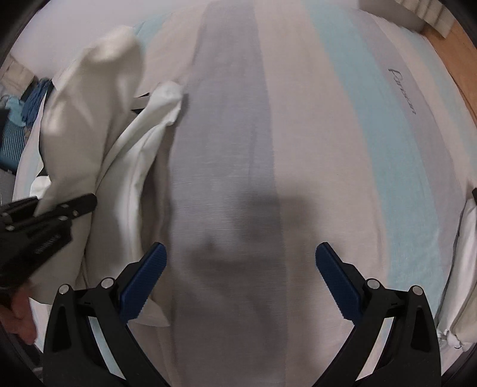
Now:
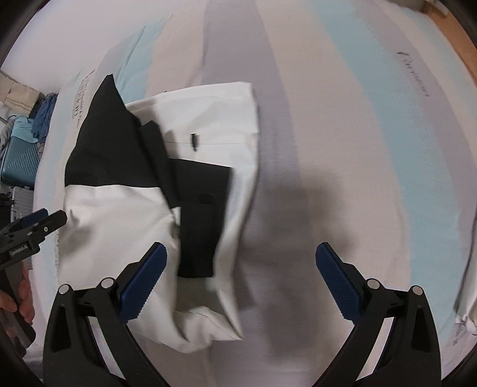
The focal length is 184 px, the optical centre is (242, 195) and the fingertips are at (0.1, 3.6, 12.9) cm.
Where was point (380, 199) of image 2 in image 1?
[361, 211]
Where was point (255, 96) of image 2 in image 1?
[239, 100]
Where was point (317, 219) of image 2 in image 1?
[292, 227]
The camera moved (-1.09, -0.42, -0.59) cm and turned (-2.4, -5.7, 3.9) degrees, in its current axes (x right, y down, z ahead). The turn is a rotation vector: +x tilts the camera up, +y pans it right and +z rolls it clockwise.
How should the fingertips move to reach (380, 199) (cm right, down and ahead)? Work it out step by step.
In image 1: (361, 211)
Lens distortion: too large to triangulate
Estimated depth ≈ 18.5 cm
Right of the camera ≈ 17.6 cm
Down from the camera ≈ 0.5 cm
Offset = (right, down, depth) - fingertips = (17.6, 0.5, 18.5) - (0.1, 3.6, 12.9) = (17.5, -3.1, 5.6) cm
Is that point where the fingertips would close? no
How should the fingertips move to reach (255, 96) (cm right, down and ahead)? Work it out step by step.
In image 1: (239, 100)
Lens distortion: too large to triangulate
Estimated depth ≈ 25.6 cm
Right of the camera ≈ 2.1 cm
Down from the camera ≈ -15.3 cm
Offset = (right, down, depth) - fingertips = (2.1, -15.3, 25.6) - (0.1, 3.6, 12.9) = (2.0, -18.9, 12.7) cm
Is that point where the fingertips would close? no
